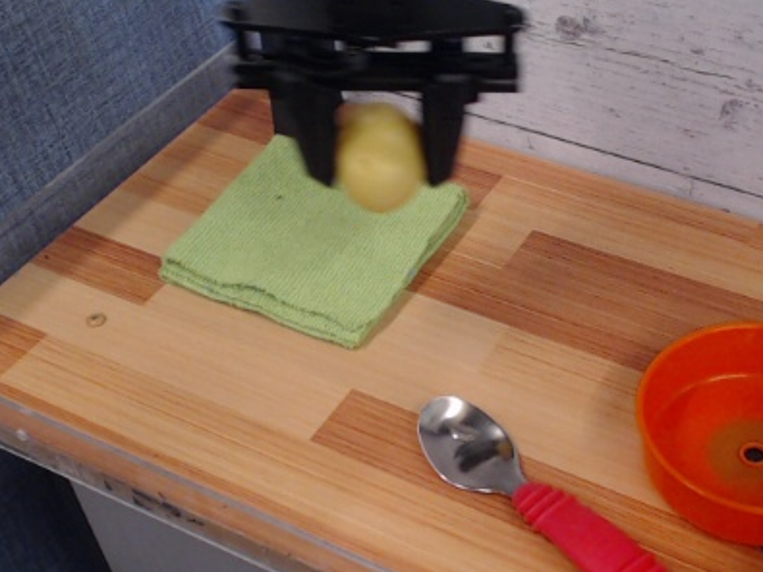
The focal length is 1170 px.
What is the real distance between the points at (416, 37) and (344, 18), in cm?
2.5
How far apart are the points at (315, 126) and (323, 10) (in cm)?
4.0
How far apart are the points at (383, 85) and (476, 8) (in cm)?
4.2
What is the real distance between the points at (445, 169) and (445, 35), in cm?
5.4
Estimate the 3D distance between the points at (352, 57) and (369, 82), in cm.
1.1
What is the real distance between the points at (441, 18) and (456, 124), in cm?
3.8
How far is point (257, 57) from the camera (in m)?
0.411
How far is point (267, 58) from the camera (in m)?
0.410
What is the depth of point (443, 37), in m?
0.398
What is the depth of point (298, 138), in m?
0.420
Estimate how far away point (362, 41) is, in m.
0.393
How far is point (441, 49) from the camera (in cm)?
40.7
